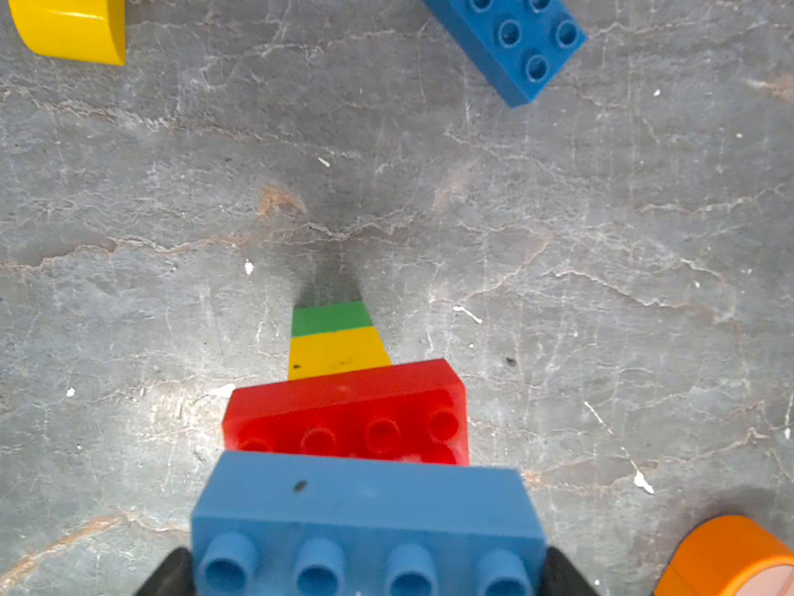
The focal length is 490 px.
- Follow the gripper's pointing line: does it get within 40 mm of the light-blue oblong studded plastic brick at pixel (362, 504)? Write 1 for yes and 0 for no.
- 1
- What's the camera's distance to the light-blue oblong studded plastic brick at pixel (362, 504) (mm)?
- The depth is 89 mm.
